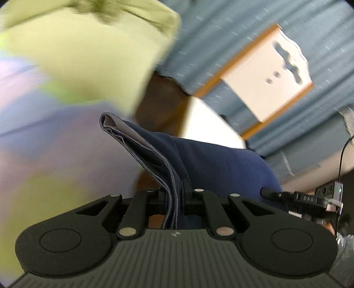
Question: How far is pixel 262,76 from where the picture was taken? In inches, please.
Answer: 24.2 inches.

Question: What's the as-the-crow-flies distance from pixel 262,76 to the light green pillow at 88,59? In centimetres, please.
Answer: 69.2 centimetres.

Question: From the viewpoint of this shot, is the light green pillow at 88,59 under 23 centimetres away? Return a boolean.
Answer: False

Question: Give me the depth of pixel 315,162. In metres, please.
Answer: 1.456 metres.

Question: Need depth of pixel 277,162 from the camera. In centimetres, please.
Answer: 185.8 centimetres.

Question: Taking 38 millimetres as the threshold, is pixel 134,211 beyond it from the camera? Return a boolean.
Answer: True

